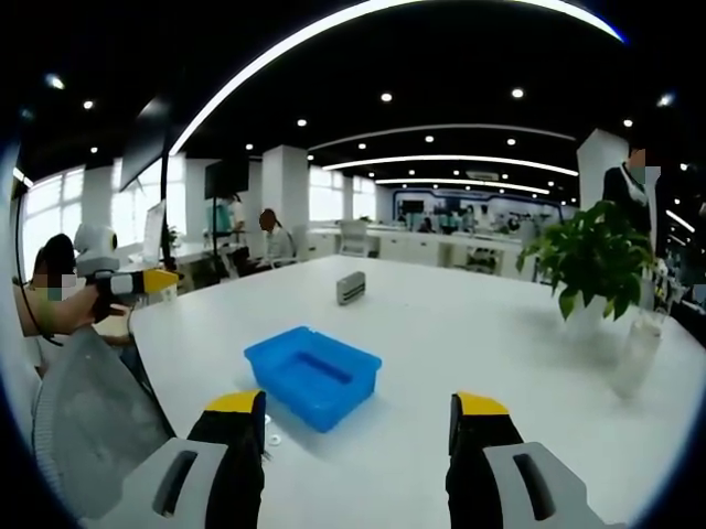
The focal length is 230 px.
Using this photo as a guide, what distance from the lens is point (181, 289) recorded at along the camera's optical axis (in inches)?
98.65

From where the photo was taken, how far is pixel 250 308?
595 mm

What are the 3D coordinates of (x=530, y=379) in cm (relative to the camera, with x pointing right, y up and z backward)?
(29.1, -16.2, -28.3)

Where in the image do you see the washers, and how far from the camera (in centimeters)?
(274, 439), 21.2 centimeters

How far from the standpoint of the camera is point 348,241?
322.7 centimetres

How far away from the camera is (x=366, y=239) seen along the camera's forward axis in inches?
121.01

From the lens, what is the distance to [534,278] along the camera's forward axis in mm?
2022

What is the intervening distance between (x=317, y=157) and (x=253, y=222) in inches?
86.16

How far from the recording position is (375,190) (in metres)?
6.014

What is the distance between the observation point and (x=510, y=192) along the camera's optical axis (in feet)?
14.005

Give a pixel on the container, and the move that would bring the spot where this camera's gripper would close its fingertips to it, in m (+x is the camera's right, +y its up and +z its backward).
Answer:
(314,375), offset (-0.067, -0.081, -0.209)

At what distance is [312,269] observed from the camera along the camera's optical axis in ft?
3.442

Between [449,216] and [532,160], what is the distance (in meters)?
2.499

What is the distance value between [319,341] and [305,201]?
4.436m

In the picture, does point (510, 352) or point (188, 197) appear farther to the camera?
point (188, 197)

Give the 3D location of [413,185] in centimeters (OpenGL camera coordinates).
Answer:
(149.3, 253.4, -557.7)

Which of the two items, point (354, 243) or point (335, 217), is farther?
point (335, 217)

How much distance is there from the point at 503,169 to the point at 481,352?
5.592 m

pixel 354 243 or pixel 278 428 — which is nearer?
pixel 278 428
